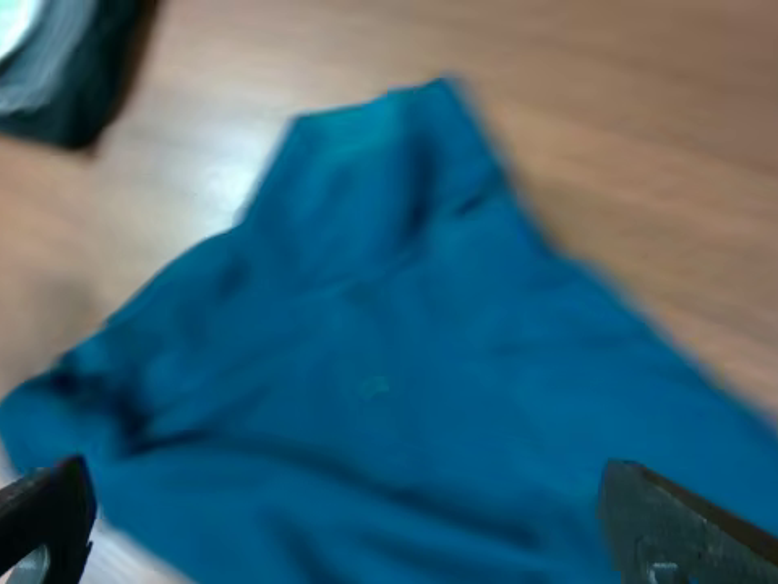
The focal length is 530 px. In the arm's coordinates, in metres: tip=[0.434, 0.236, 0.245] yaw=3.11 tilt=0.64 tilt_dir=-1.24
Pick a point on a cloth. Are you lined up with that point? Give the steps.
Cloth: at (349, 407)
Spot straight below the gripper: (459, 407)
Offset right in the image: about -0.073 m
Offset up in the image: about -0.002 m
Image right, in the arm's axes = (cos(yaw), sin(yaw)) = (cos(3.11), sin(3.11)) = (-1.000, 0.032)
Image up, in the arm's axes = (-sin(yaw), cos(yaw)) = (-0.032, -1.000)
Move = offset right * image right + offset up * image up = -0.073 * (-1.000, 0.032) + (-0.002) * (-0.032, -1.000) = (0.073, 0.000) m
Target = tip + move = (0.434, 0.236) + (0.073, 0.000) = (0.507, 0.236) m
Distance to move = sqrt(0.073^2 + 0.000^2) = 0.073 m
Lined up (within 0.02 m)? 0.073 >= 0.02, so no
